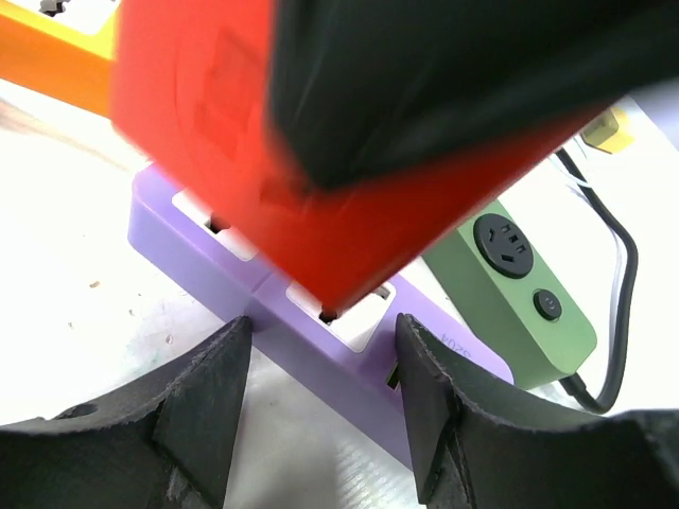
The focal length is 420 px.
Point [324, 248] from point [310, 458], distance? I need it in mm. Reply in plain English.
Approximately 113 millimetres.
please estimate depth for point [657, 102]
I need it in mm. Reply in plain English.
541 millimetres or so.
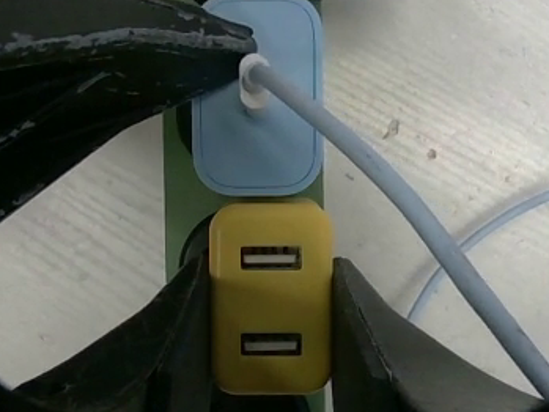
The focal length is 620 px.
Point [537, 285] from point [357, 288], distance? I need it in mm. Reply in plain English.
Approximately 108 millimetres.
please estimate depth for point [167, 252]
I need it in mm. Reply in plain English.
175 millimetres or so.
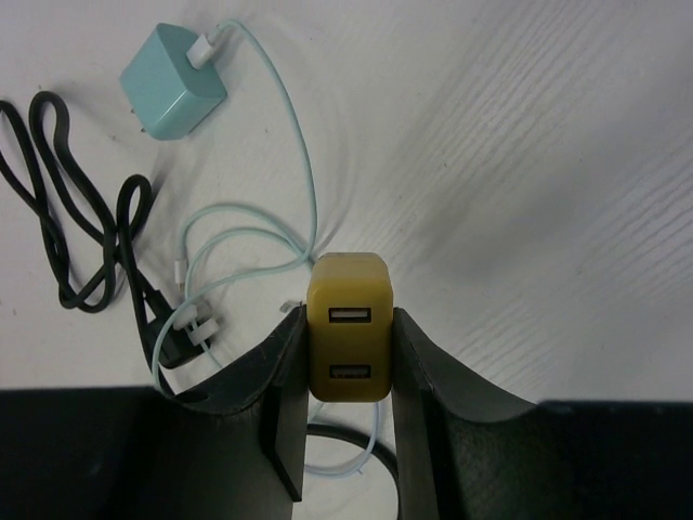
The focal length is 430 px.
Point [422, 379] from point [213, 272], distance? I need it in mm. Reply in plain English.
Approximately 215 millimetres.
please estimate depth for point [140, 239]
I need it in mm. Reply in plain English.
299 millimetres or so.
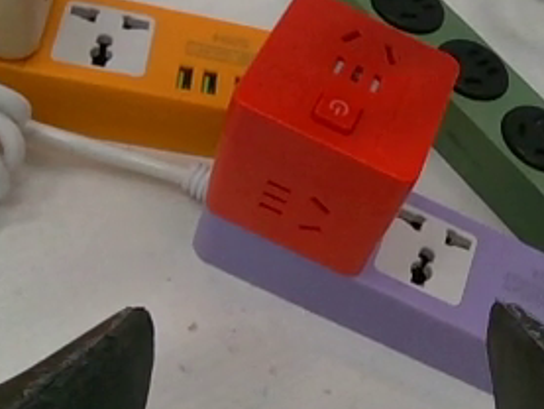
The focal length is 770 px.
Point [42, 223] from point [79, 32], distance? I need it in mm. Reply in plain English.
Approximately 73 millimetres.
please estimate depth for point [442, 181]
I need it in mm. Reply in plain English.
335 millimetres or so.
